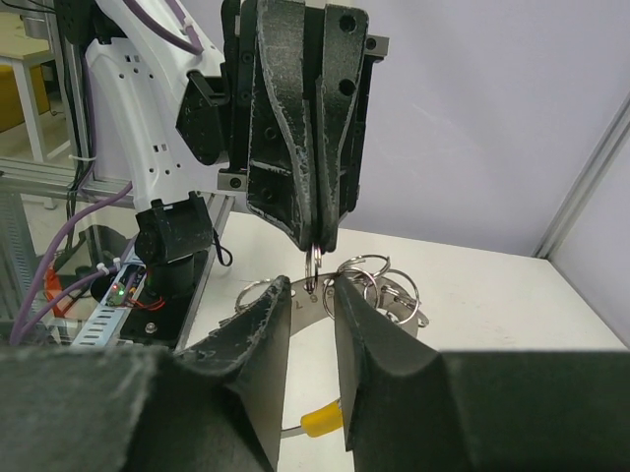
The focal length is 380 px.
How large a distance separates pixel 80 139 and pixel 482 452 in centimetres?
84.5

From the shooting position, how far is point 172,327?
0.486m

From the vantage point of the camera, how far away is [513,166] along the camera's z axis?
2.591ft

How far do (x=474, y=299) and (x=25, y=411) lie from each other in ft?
2.330

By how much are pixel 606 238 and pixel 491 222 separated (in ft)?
0.699

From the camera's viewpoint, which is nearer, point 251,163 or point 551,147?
point 251,163

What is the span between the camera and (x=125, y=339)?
463 mm

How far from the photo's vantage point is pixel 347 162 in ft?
0.667

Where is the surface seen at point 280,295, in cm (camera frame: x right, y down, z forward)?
(-1.1, 1.8, 11.9)

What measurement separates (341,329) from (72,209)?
2.571ft

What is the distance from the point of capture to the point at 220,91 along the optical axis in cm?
31.4

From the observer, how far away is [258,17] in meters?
0.173

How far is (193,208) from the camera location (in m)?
0.475

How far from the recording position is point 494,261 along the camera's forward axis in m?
0.795

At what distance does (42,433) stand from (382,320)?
79mm

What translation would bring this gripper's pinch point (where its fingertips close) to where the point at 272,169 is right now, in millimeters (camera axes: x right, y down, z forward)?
(-21, -53, 45)

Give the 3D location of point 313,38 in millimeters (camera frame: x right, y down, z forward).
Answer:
(-1, -94, 178)

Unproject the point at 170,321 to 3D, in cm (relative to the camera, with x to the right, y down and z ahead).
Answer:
(-18.9, 10.7, 49.5)

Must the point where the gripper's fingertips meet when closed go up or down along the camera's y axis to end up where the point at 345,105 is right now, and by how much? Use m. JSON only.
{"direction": "up", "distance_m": 0.077}

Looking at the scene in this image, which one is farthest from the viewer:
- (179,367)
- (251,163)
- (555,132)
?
(555,132)

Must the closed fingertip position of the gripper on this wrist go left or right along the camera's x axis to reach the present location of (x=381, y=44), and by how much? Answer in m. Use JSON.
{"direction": "right", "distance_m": 0.036}

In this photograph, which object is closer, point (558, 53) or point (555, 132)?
point (558, 53)

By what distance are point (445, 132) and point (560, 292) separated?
0.385 m

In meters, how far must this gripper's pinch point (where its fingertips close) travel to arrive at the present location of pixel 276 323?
0.051

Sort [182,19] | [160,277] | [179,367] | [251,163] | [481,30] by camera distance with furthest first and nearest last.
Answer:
[481,30]
[160,277]
[182,19]
[251,163]
[179,367]

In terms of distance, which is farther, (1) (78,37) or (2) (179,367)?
(1) (78,37)

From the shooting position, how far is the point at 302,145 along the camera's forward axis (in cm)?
15.4
